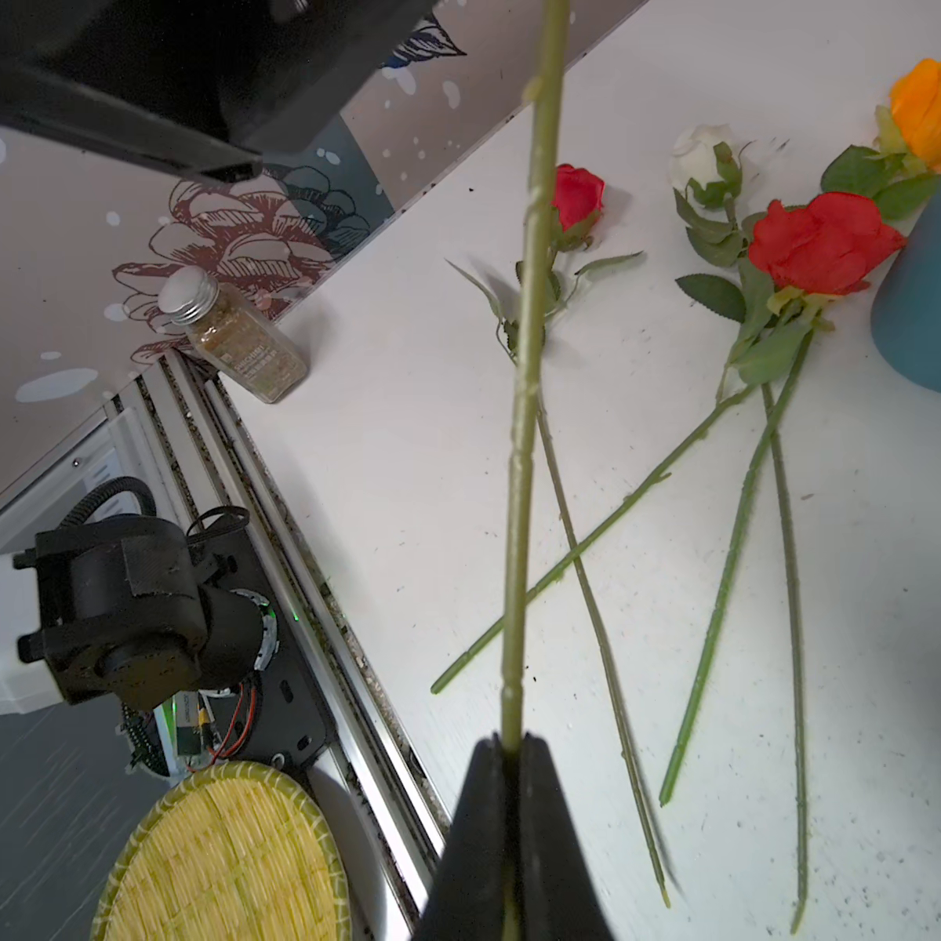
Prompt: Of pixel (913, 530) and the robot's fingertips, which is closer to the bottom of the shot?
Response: The robot's fingertips are nearer the bottom of the shot than pixel (913, 530).

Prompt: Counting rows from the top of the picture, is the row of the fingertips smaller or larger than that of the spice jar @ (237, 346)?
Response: The row number is larger for the fingertips.

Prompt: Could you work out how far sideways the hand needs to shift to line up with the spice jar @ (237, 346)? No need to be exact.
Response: Should be 8 in to the left.

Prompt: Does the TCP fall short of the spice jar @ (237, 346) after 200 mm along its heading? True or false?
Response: true

